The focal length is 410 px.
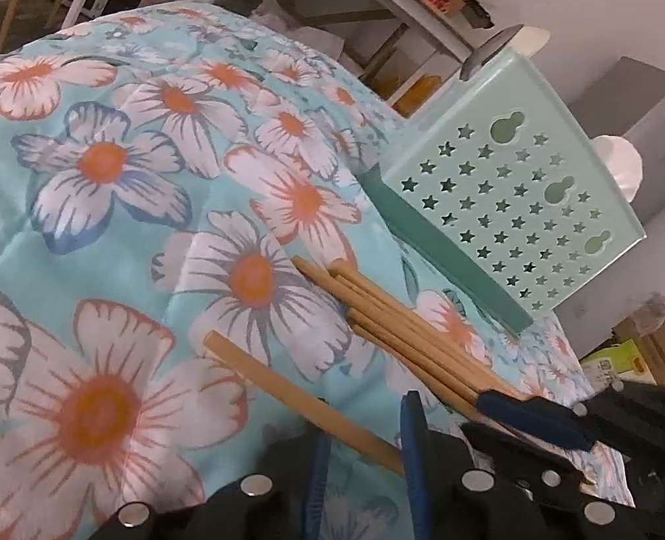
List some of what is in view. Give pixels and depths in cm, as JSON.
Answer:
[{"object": "grey box", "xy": [653, 121], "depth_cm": 146.3}, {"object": "single chopstick", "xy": [292, 397], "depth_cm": 10.9}, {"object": "grey utensil", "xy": [487, 48], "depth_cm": 22.6}, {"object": "floral bedspread", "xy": [55, 259], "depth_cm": 8.6}]

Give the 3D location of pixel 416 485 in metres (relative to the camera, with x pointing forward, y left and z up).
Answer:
(0.078, -0.018, -0.047)

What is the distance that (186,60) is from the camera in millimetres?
209

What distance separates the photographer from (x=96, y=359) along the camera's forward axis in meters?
0.080

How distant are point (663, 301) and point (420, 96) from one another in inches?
59.26

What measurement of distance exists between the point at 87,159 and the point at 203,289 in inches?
2.35

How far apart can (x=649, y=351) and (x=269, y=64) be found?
173.5 cm

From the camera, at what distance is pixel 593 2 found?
1631mm

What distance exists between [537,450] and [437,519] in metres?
0.103

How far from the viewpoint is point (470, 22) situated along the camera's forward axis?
1.802m

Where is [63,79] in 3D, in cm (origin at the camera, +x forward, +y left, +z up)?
(11.9, 10.6, 7.7)

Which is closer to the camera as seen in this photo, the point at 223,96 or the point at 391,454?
the point at 391,454

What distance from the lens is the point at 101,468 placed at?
6.6 cm

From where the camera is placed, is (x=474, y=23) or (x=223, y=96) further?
(x=474, y=23)

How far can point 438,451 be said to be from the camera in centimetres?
8.7

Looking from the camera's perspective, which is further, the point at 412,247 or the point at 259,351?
the point at 412,247

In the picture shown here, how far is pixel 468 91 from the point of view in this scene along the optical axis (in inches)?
8.34

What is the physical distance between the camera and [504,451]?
14.5 centimetres
